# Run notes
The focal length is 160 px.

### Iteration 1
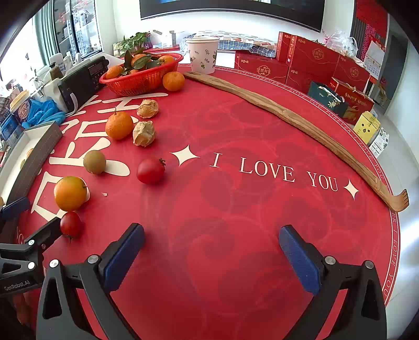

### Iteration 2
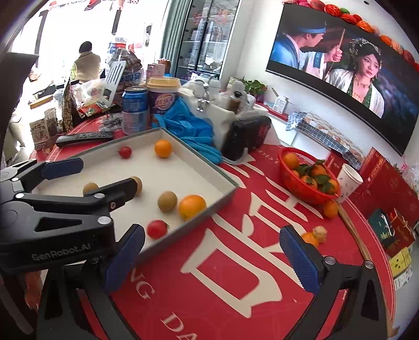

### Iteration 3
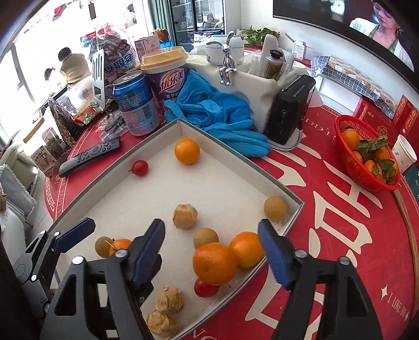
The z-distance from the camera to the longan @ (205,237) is 5.8 in.
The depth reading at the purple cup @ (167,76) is 8.3 in.
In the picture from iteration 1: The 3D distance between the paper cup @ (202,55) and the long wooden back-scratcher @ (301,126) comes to 9.4 in.
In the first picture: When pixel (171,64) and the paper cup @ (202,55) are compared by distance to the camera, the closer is pixel (171,64).
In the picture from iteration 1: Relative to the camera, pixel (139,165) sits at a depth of 5.0 in.
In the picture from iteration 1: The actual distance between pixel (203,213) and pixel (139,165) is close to 2.6 in.
